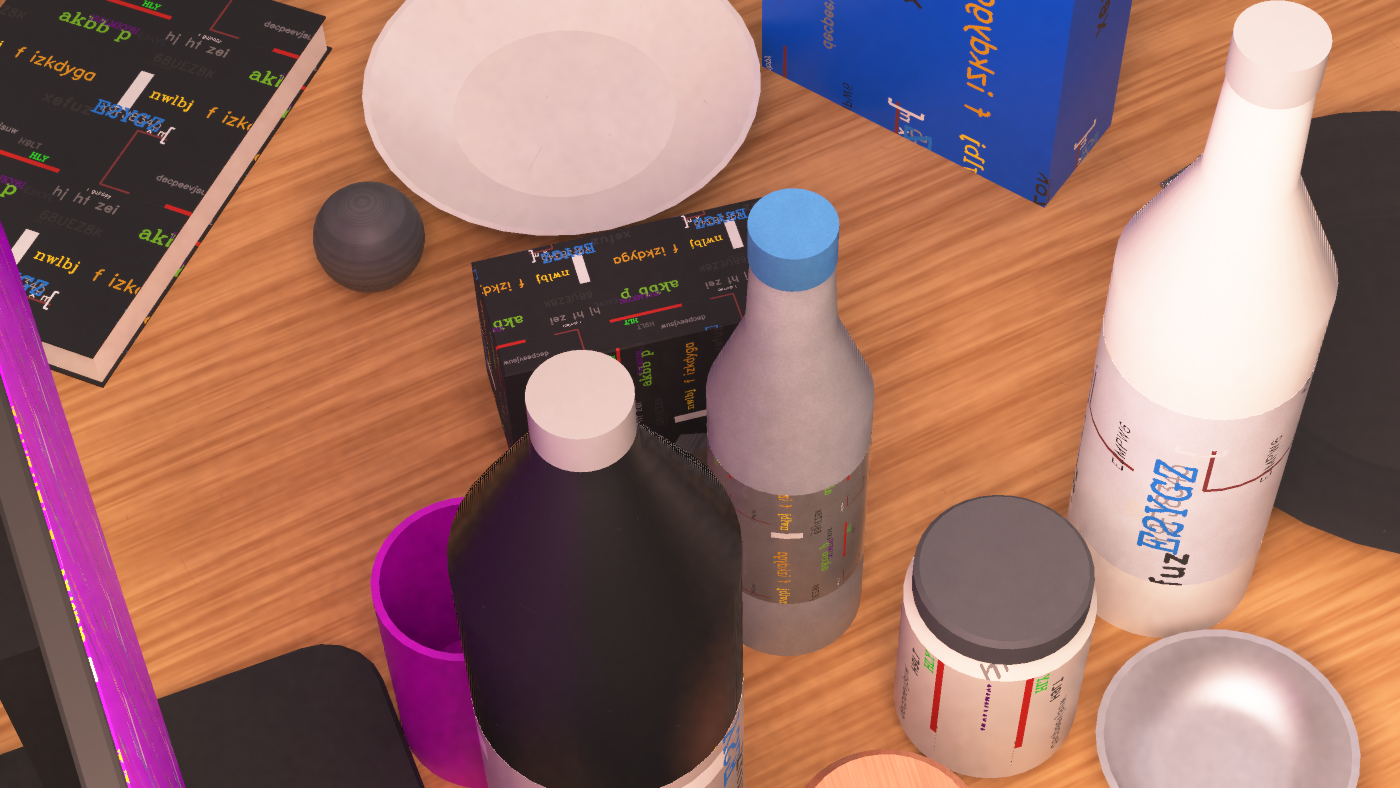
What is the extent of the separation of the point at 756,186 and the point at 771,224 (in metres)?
0.313

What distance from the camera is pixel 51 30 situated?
117.5cm

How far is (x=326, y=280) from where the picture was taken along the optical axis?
43.89 inches

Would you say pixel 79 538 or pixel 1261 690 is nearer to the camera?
pixel 79 538

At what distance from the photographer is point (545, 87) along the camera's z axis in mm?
1173

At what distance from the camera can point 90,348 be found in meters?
1.068

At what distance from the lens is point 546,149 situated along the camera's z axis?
1.151 meters

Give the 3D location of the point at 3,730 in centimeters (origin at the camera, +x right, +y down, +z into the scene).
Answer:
(-27.0, 13.1, 98.8)

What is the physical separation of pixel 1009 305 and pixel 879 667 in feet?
0.620

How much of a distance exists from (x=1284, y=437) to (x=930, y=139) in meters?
0.289

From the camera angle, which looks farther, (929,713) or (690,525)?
(929,713)

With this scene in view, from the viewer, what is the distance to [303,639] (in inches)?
39.74

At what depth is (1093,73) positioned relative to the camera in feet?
3.596

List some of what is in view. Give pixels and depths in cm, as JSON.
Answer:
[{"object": "ball", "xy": [368, 237], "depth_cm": 107.4}]

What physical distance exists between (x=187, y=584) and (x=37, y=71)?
278 mm

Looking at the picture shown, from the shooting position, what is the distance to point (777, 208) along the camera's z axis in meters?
0.835

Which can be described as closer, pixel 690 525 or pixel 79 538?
pixel 79 538

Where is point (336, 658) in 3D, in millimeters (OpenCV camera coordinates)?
(-142, 103, 993)
